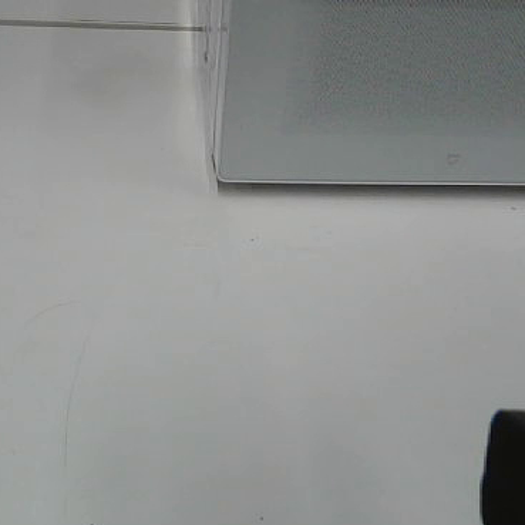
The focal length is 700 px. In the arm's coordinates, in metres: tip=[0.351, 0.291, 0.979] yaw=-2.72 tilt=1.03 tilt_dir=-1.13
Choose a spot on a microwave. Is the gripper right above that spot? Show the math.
Microwave: at (329, 91)
Going straight down, the gripper lands: below the image
Offset right in the image ≈ 0.077 m
Offset up in the image ≈ 0.364 m
Image right, in the arm's axes = (cos(yaw), sin(yaw)) = (cos(-2.72), sin(-2.72)) = (-0.912, -0.409)
Image up, in the arm's axes = (-sin(yaw), cos(yaw)) = (0.409, -0.912)
Move = offset right × image right + offset up × image up = 0.077 × (-0.912, -0.409) + 0.364 × (0.409, -0.912) = (0.079, -0.363) m
New position = tip + move = (0.351, 0.291) + (0.079, -0.363) = (0.430, -0.072) m
Length of the move = √(0.079² + (-0.363)²) = 0.371 m
Lined up (within 0.02 m)? 0.371 ≥ 0.02, so no
